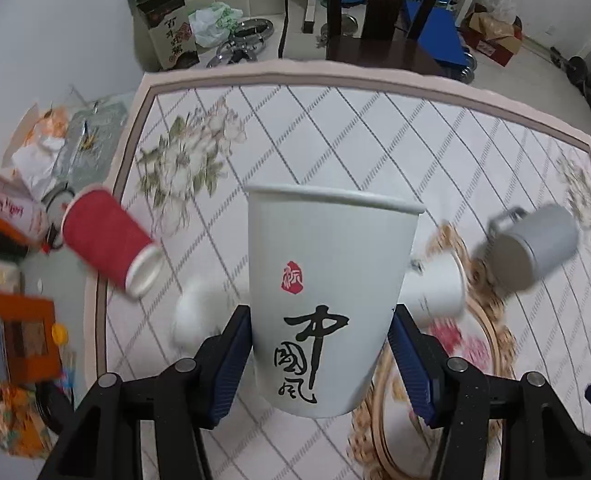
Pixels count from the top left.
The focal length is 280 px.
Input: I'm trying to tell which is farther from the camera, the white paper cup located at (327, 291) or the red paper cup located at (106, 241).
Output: the red paper cup
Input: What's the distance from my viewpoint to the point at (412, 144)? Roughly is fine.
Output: 315 millimetres
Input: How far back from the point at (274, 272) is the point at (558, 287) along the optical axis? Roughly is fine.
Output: 175 millimetres
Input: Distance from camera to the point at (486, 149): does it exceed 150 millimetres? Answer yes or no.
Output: yes
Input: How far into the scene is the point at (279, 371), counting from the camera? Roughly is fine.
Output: 93 millimetres
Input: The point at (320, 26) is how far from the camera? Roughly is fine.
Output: 1311 millimetres
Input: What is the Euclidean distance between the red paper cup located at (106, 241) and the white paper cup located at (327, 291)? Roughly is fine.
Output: 249 millimetres
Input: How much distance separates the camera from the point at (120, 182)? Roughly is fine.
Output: 320 millimetres
